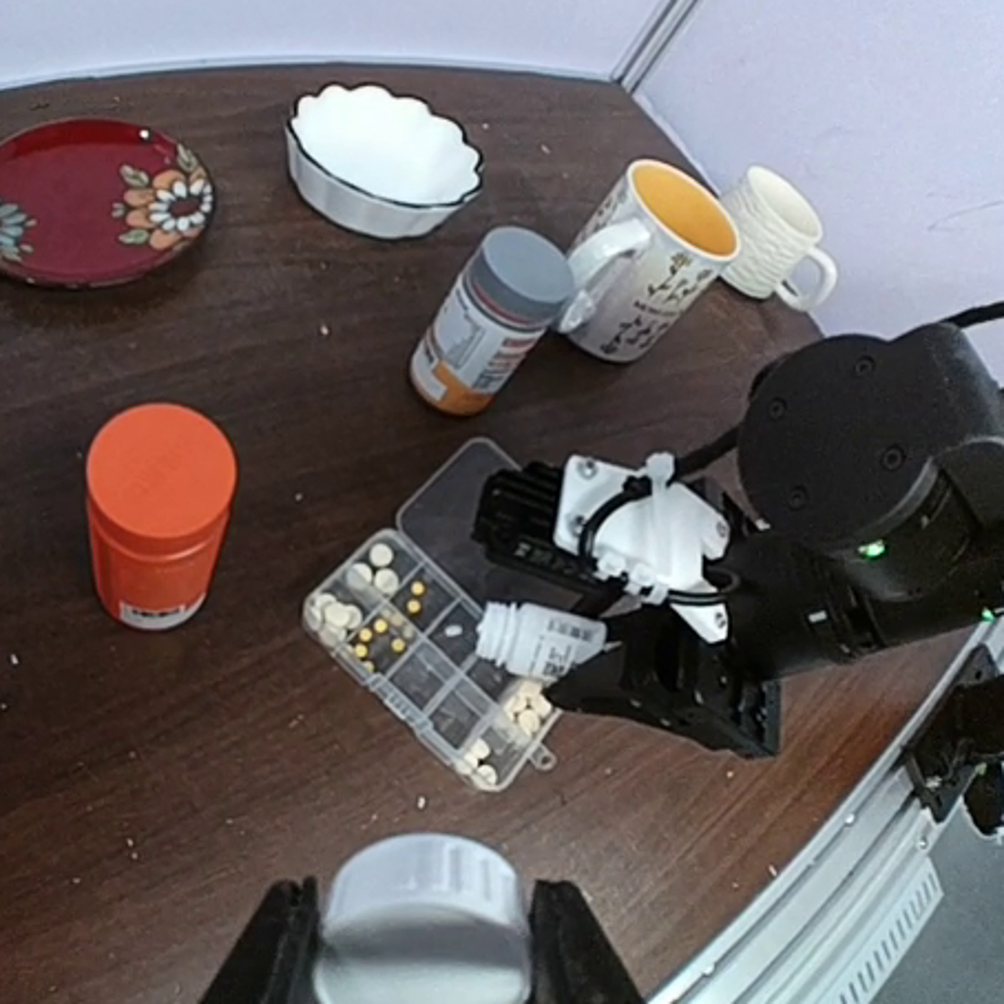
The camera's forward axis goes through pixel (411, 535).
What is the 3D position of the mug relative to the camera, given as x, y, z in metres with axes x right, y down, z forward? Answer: 0.141, -0.165, 0.411
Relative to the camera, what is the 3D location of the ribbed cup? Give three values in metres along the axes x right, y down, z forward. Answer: 0.314, -0.263, 0.556
